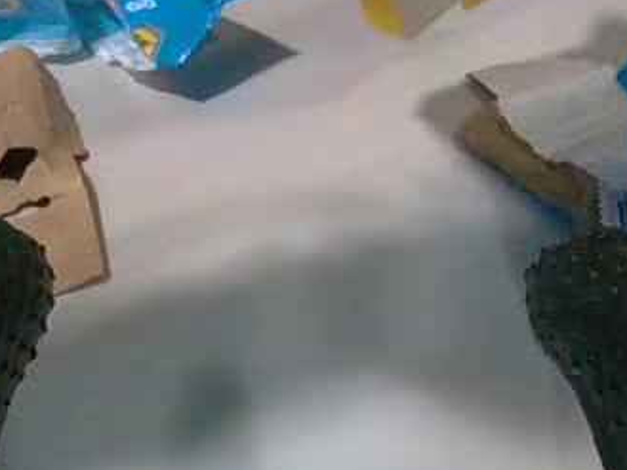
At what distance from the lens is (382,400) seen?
0.737ft

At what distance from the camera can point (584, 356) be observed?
0.302ft

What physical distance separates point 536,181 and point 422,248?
0.154 ft

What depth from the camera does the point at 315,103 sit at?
34.0cm

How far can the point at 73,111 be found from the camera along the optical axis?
14.50 inches

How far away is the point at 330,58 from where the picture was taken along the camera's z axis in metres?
0.365

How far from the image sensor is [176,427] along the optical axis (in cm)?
22.5

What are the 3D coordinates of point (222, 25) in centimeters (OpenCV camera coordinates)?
(-5.0, -11.4, 40.9)

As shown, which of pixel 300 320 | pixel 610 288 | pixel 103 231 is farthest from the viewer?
pixel 103 231

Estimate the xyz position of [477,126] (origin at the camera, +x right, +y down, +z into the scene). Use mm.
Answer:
(63, -42, 302)

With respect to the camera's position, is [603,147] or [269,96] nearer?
[603,147]

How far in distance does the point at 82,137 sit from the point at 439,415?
0.208 m

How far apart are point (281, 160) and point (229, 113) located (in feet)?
0.157

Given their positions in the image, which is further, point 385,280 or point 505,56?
point 505,56

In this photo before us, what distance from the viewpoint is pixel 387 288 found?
0.255m

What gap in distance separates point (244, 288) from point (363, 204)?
0.056 metres

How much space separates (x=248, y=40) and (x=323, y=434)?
235 millimetres

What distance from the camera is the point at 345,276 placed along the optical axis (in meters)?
0.261

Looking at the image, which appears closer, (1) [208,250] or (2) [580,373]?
(2) [580,373]

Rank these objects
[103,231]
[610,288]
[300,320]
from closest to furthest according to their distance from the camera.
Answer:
[610,288] → [300,320] → [103,231]

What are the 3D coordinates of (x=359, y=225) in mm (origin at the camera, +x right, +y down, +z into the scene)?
(16, -4, 279)

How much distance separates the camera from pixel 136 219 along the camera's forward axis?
30.0 centimetres

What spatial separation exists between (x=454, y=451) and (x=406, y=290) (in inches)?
2.29
